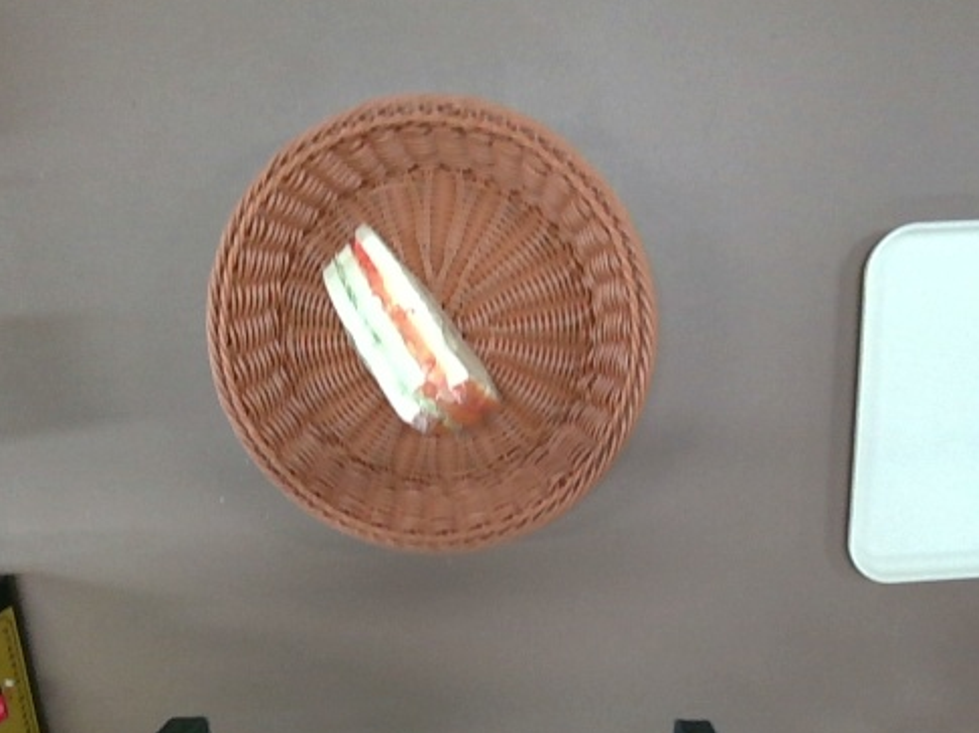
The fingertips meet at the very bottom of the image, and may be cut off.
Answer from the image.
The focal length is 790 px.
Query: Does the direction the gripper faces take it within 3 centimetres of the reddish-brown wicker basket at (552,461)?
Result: No.
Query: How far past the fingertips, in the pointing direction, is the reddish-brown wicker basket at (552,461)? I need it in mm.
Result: Around 399 millimetres.
